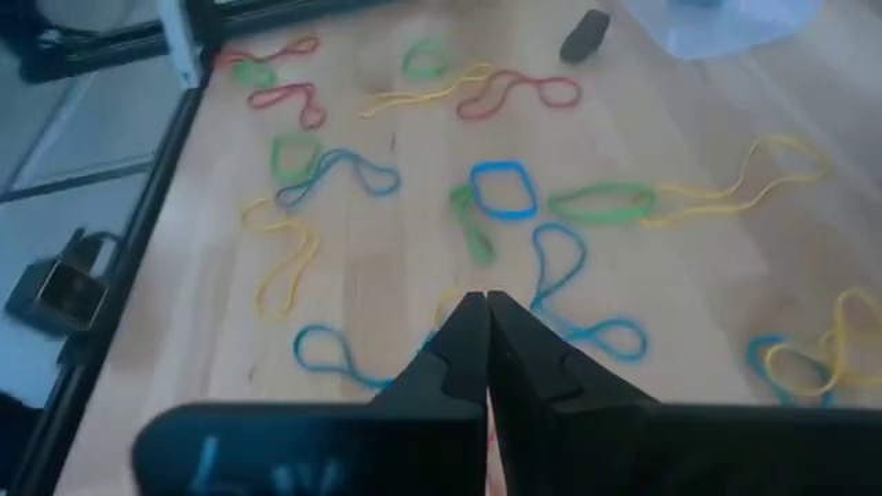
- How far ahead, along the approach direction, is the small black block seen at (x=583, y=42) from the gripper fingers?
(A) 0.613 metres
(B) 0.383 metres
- (B) 0.383 metres
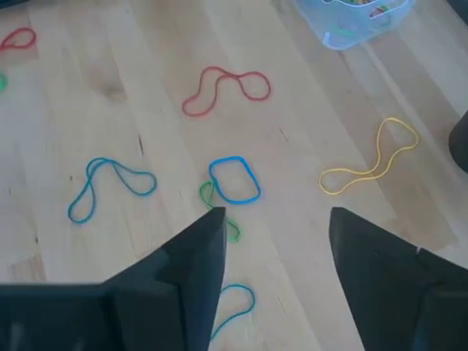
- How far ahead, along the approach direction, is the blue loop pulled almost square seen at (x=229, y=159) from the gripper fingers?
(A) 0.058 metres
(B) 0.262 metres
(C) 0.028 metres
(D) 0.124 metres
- (B) 0.262 metres
